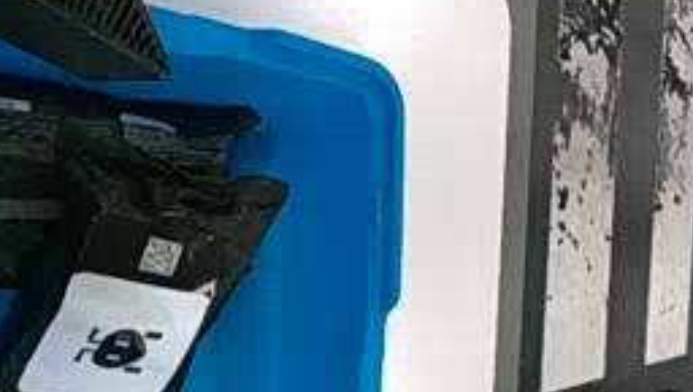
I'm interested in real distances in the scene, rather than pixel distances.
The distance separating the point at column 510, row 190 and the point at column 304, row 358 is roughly 147 cm.
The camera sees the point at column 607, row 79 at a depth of 202 cm.
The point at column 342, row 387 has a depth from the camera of 29 cm.
